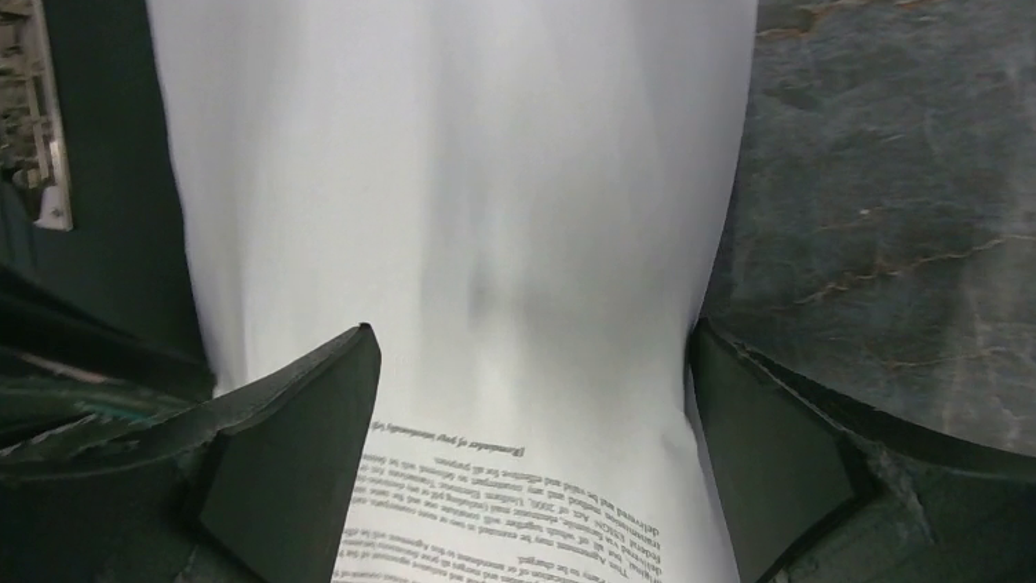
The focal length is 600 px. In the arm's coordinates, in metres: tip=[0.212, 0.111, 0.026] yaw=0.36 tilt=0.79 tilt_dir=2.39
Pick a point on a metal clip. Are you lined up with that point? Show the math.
Metal clip: at (4, 58)
Spot straight below the gripper: (560, 320)
Error right in the picture ≈ -0.246 m
Error up in the picture ≈ 0.085 m
Picture right, in the arm's axes = (cos(yaw), sin(yaw)) = (cos(0.36), sin(0.36)) = (0.936, 0.352)
Picture up, in the arm's axes = (-sin(yaw), cos(yaw)) = (-0.352, 0.936)
Move = error right × picture right + error up × picture up = -0.246 × (0.936, 0.352) + 0.085 × (-0.352, 0.936) = (-0.260, -0.007) m
Goal = tip + move = (0.212, 0.111) + (-0.260, -0.007) = (-0.048, 0.104) m
Length of the move = √((-0.260)² + (-0.007)²) = 0.260 m
Lined up (within 0.02 m)? 0.260 ≥ 0.02, so no
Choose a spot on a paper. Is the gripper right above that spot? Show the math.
Paper: at (455, 104)
Spot straight below the gripper: (560, 320)
Error right in the picture ≈ -0.031 m
Error up in the picture ≈ 0.060 m
Picture right, in the arm's axes = (cos(yaw), sin(yaw)) = (cos(0.36), sin(0.36)) = (0.936, 0.352)
Picture up, in the arm's axes = (-sin(yaw), cos(yaw)) = (-0.352, 0.936)
Move = error right × picture right + error up × picture up = -0.031 × (0.936, 0.352) + 0.060 × (-0.352, 0.936) = (-0.050, 0.045) m
Goal = tip + move = (0.212, 0.111) + (-0.050, 0.045) = (0.162, 0.156) m
Length of the move = √((-0.050)² + 0.045²) = 0.067 m
Lined up (within 0.02 m)? 0.067 ≥ 0.02, so no
